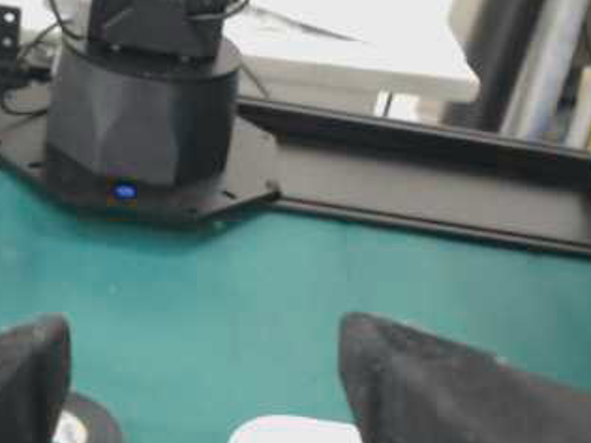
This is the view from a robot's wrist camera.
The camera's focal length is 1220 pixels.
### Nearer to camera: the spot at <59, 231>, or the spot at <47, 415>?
The spot at <47, 415>

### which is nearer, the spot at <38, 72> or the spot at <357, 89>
The spot at <38, 72>

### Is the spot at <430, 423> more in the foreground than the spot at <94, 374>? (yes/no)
Yes

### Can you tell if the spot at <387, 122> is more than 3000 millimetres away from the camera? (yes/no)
No

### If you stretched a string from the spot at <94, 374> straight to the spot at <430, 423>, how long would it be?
40 millimetres

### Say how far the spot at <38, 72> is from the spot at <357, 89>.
634 millimetres

